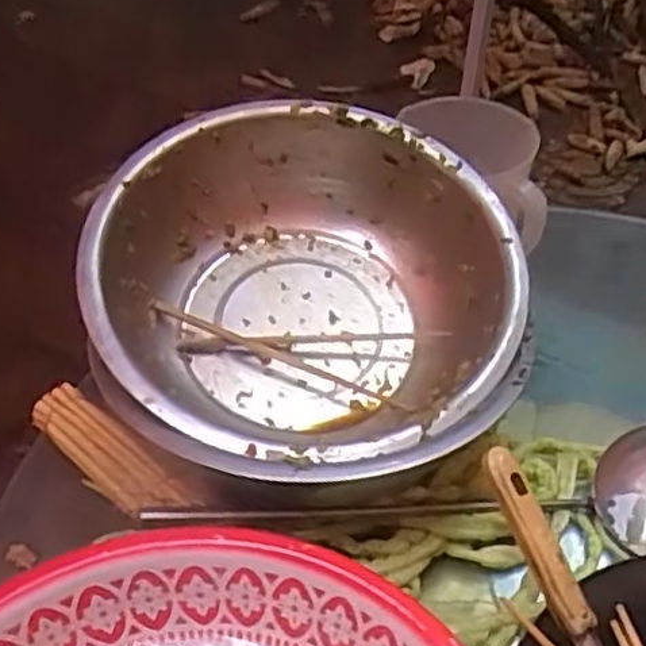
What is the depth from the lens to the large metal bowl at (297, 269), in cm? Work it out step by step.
Opposite edges: (76, 292), (529, 292)
Real size across the line of sight: about 37.9 cm
Size in pixels = 529 - 76 = 453 px
Focal length: about 830 px
Distance from the camera = focal length * real size / size in pixels = 830 * 37.9 / 453 = 69.4 cm
